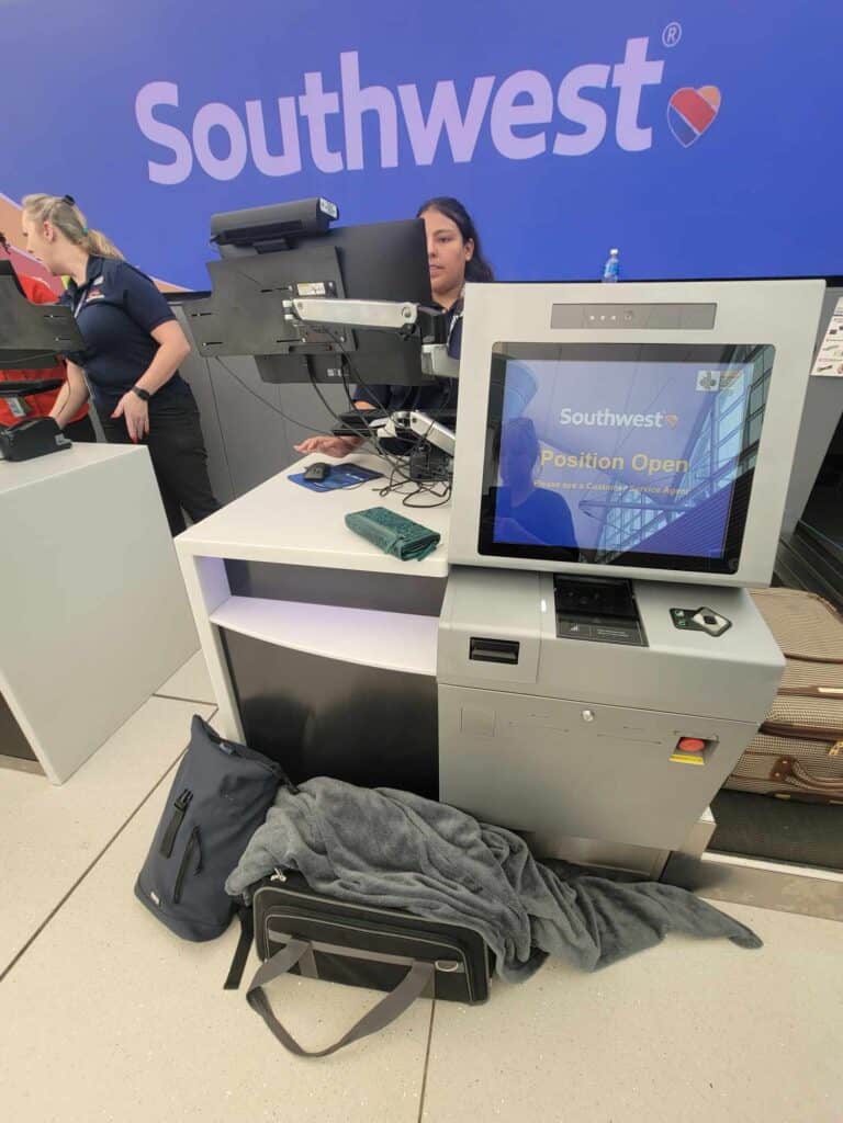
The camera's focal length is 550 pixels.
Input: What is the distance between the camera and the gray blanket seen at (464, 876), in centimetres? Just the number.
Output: 103
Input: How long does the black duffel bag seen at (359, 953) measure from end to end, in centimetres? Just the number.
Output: 43
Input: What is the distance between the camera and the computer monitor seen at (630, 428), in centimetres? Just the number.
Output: 84
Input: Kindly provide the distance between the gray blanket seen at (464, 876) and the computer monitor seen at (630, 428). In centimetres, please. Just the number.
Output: 85
